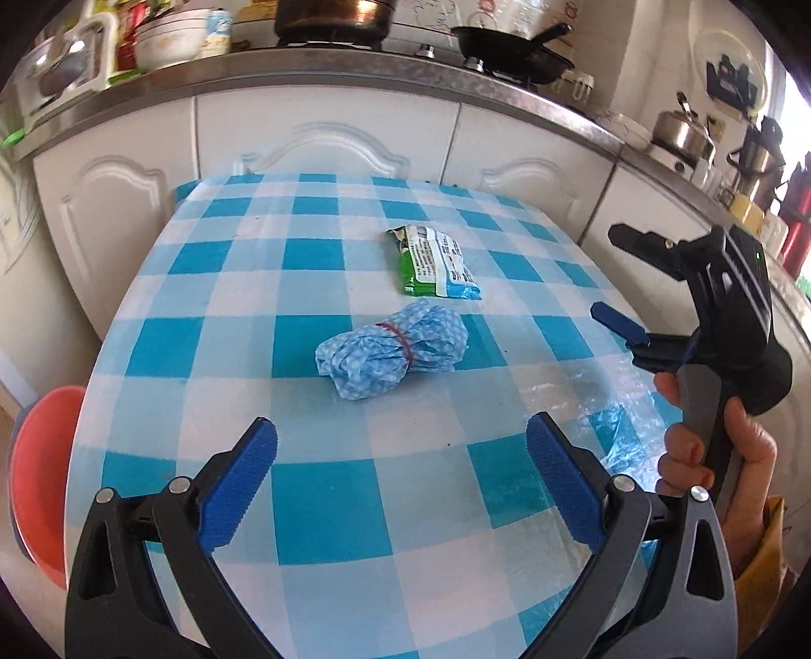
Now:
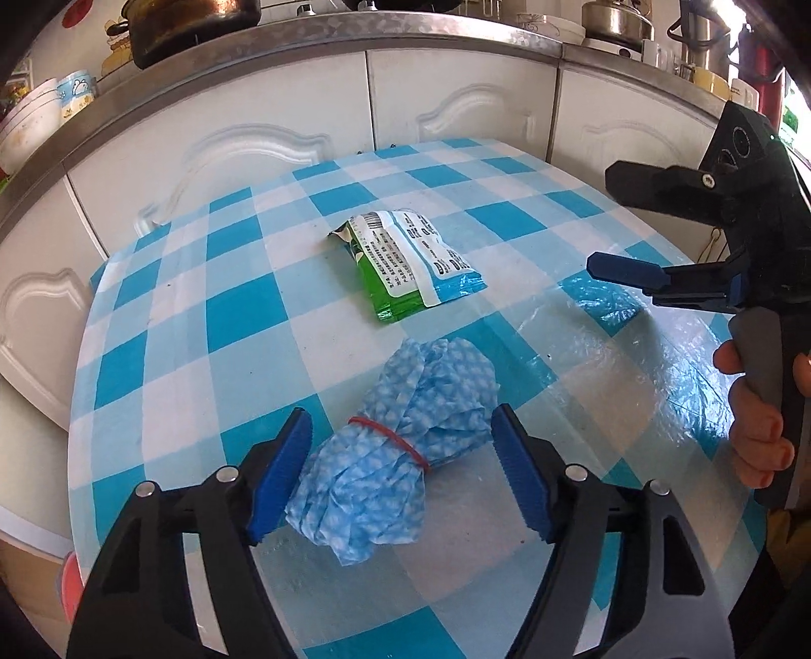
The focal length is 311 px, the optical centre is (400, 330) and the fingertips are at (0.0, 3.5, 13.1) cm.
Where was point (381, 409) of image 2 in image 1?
[397, 321]
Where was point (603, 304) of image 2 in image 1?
[562, 341]
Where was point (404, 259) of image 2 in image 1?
[433, 262]
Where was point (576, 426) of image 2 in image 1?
[510, 396]
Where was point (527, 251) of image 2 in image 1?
[520, 290]
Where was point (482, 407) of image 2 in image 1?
[453, 345]
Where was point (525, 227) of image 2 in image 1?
[527, 276]
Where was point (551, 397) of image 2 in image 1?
[498, 373]
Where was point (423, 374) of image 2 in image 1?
[426, 314]
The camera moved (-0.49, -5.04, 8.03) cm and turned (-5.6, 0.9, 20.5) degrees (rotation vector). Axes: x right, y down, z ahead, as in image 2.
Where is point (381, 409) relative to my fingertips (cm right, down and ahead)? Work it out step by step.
Same point in image 1: (397, 321)
Lens distortion: small
Without the rotation = (397, 321) rotated by (5.6, -0.9, -20.5) degrees = (384, 294)
Disparity in y = 294 − 409 = -115 px
Pixels from centre = 294 − 330 = -36 px
Depth = (focal length × move down − pixels from centre × move ahead) / disparity = (311 × (-5.04) − (-36) × 8.03) / (-115) = (-1567.44 − (-289.08)) / (-115) = -1278.36 / (-115) = 11.1 cm
Right of the camera = (x − centre x) × depth / focal length = (381 − 400) × 11.1 / 311 = -0.7 cm
Down from the camera = (y − centre y) × depth / focal length = (409 − 330) × 11.1 / 311 = 2.8 cm
Offset = (right, down, depth) − fingertips = (-0.7, 2.8, 11.1) − (0.0, 3.5, 13.1) = (-0.7, -0.7, -2.0) cm
Would the fingertips close on that exact spot? maybe
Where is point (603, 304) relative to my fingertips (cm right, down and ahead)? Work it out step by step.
Same point in image 1: (562, 341)
Lens distortion: too large to triangulate
Estimated depth ≈ 18.4 cm
Right of the camera ≈ 14.2 cm
Down from the camera ≈ -1.8 cm
Offset = (right, down, depth) − fingertips = (14.2, -1.8, 18.4) − (0.0, 3.5, 13.1) = (14.2, -5.3, 5.3) cm
Would the fingertips close on that exact spot? no
